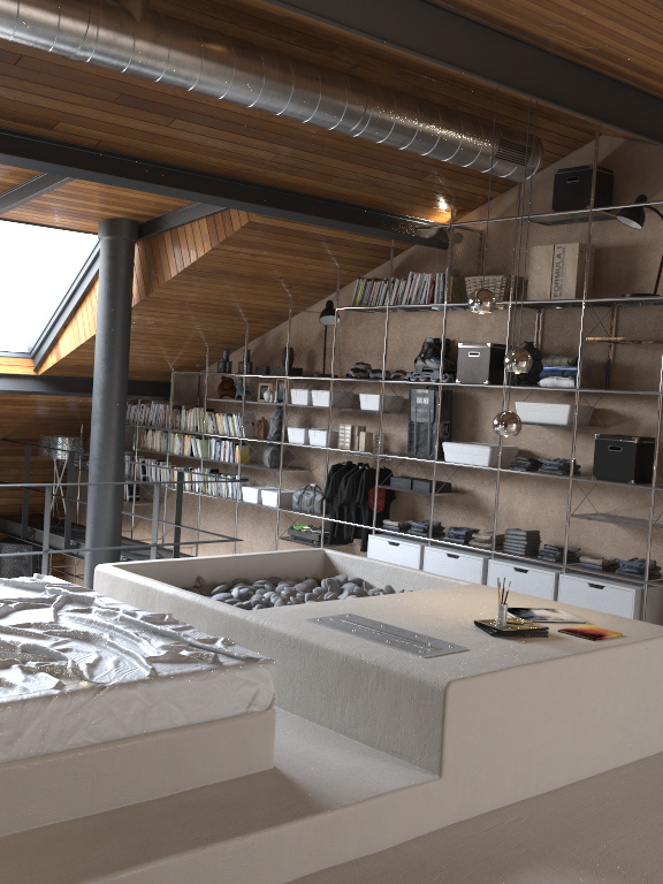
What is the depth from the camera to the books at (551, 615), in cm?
521.0
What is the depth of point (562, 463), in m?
6.882
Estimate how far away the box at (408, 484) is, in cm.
796.2
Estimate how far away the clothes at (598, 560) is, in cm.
665.2
